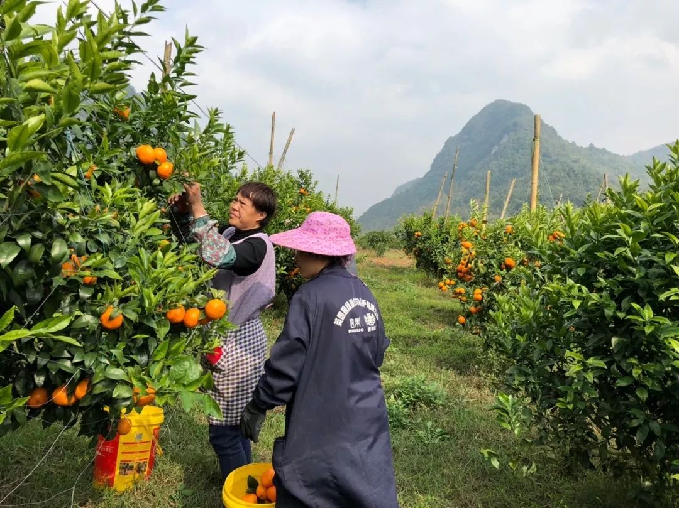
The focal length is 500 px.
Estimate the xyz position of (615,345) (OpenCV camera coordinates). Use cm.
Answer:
(130, 43, 235)

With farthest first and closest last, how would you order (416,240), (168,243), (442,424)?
(416,240), (442,424), (168,243)

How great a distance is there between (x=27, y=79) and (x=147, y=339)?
807mm

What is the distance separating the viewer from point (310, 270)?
2.00m

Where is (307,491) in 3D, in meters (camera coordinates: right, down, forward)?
(-0.12, 0.85, 1.79)

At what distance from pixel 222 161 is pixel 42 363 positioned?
1651 millimetres

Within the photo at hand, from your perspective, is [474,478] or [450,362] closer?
[474,478]

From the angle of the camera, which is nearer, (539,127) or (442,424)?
(442,424)

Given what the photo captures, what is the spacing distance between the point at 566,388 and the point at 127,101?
232 cm

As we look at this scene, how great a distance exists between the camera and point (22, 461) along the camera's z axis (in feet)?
9.23

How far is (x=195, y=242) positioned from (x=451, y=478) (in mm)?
2219

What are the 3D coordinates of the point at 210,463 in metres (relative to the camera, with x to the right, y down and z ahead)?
(-0.79, 1.28, 3.04)

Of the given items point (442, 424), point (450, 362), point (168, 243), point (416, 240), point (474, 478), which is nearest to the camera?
point (168, 243)

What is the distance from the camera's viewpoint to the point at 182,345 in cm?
147

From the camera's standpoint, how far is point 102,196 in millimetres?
1572

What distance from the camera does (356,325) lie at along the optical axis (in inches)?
73.7

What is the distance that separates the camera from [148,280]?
1.50 meters

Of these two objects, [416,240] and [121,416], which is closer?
[121,416]

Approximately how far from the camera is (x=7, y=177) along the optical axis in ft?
3.47

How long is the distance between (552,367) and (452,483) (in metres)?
1.03

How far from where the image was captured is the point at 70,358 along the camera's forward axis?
4.67 feet

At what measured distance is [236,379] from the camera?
2.52 metres

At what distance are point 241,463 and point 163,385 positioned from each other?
1.39 metres
